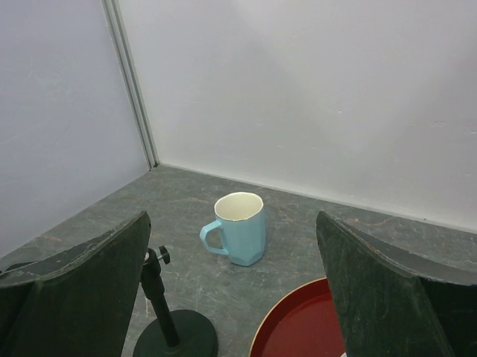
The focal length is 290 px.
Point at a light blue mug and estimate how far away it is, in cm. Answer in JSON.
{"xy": [239, 227], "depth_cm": 45.3}
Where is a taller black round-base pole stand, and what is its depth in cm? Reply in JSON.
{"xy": [173, 335], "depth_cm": 36.8}
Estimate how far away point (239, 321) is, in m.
0.419
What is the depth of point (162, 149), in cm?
95.0
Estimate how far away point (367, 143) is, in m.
0.588
